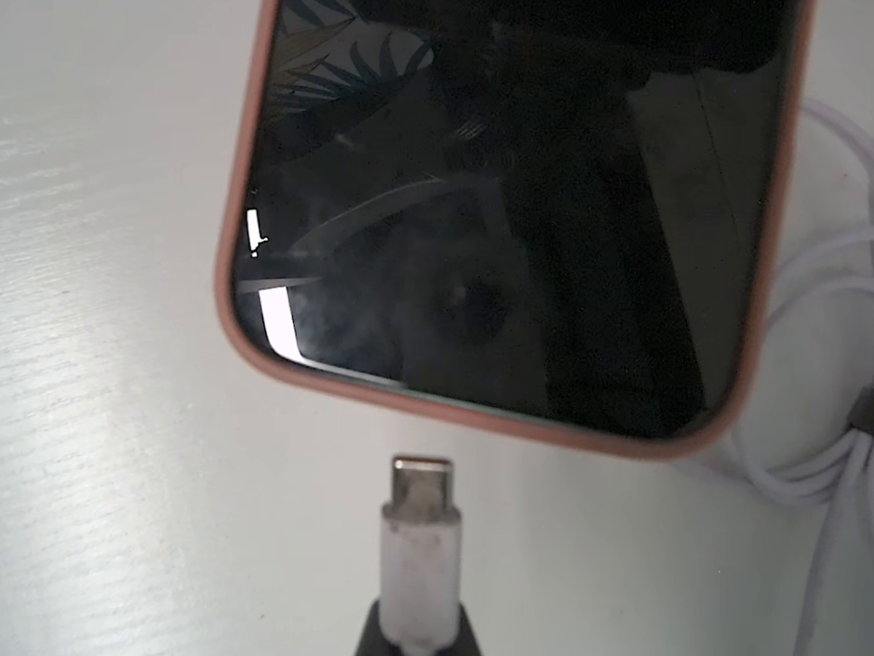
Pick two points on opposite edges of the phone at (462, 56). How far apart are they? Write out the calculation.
Physical size ≈ 7.2 cm
Edge pixels: (262, 24), (792, 110)
Apparent size = sqrt((792 - 262)^2 + (110 - 24)^2) = 537 px
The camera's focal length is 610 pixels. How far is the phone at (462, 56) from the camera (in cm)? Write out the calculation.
Distance = focal length * physical size / apparent size = 610 * 7.2 / 537 = 8.2 cm
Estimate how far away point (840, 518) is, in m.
0.193
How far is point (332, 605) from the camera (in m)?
0.175
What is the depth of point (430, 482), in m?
0.079
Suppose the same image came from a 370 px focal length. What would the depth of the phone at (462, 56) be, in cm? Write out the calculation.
Distance = focal length * physical size / apparent size = 370 * 7.2 / 537 = 5.0 cm
